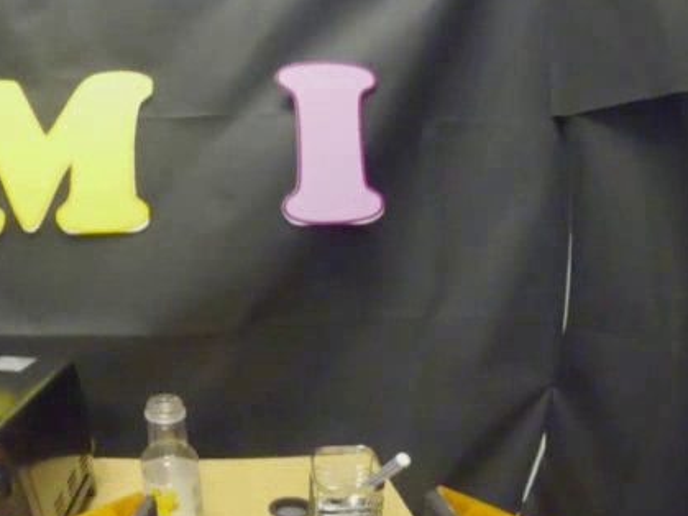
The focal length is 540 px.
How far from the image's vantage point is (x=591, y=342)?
0.85m

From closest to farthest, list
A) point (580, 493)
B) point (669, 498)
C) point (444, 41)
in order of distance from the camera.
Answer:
point (669, 498) → point (580, 493) → point (444, 41)

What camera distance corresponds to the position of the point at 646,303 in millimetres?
734

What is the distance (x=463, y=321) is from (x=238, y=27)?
69.2cm

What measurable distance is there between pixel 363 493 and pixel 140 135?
2.187ft

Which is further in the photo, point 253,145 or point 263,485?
point 253,145

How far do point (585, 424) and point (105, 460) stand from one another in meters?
0.79

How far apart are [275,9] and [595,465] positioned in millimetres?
1044

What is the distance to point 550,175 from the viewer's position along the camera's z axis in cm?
95.1

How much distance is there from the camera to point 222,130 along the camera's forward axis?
80.8cm

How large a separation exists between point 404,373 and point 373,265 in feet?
0.71

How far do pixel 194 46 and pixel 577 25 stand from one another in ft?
2.34

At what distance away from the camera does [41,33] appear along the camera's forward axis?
28.36 inches

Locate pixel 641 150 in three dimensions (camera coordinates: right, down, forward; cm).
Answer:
(48.9, -20.5, 75.3)

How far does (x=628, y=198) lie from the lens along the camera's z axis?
78.5 cm

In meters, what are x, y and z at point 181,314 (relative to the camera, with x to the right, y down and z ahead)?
(-0.249, 0.098, 0.782)

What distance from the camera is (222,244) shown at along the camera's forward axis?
2.627 ft

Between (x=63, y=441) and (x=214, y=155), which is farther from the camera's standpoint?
(x=214, y=155)

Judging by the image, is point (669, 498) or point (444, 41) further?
point (444, 41)

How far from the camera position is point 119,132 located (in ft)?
2.52

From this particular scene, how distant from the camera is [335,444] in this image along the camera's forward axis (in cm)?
84.6

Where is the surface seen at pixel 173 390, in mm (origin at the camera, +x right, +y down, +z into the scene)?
(-266, 235, 776)

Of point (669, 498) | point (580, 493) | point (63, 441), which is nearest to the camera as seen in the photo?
point (63, 441)
